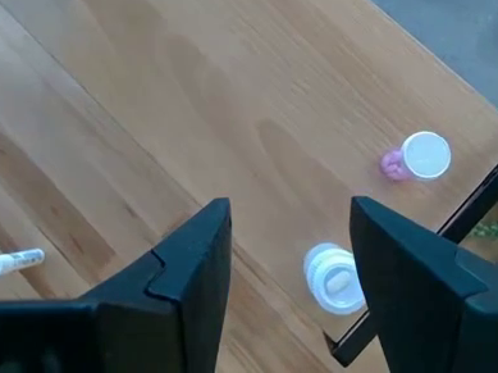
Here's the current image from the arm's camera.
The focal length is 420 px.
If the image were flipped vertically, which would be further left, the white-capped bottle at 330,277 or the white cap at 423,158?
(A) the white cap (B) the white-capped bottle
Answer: B
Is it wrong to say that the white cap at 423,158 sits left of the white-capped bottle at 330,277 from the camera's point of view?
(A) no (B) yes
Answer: B
